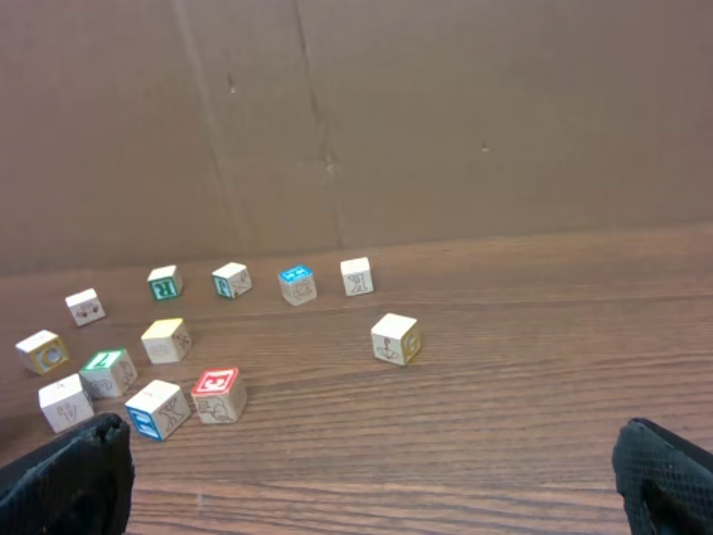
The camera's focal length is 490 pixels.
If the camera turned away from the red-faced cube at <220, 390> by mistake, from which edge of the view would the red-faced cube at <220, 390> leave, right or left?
left
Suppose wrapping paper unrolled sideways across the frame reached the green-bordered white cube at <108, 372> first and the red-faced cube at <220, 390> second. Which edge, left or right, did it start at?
left
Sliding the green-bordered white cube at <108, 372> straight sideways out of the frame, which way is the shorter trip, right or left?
left
